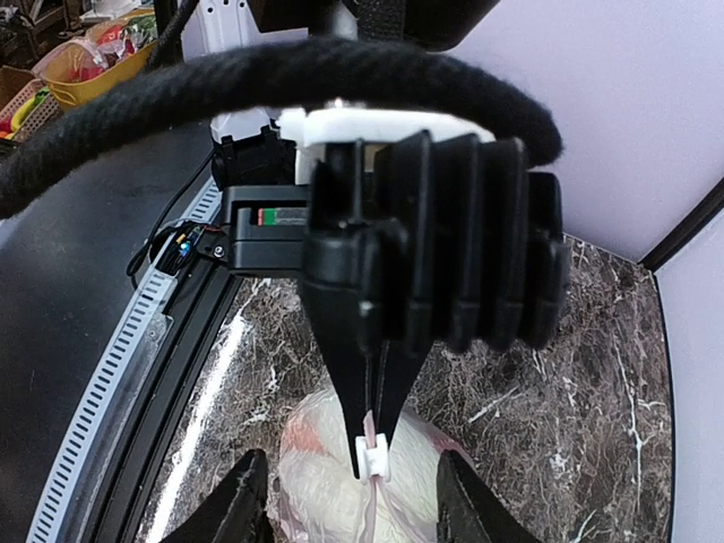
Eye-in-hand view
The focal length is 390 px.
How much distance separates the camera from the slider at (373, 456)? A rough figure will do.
12 centimeters
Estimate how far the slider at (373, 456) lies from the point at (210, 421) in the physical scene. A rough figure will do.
33 centimeters
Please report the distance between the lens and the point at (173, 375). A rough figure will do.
41 centimeters
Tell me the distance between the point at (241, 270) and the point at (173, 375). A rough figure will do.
36 centimeters
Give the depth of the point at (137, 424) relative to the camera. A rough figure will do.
37 centimeters
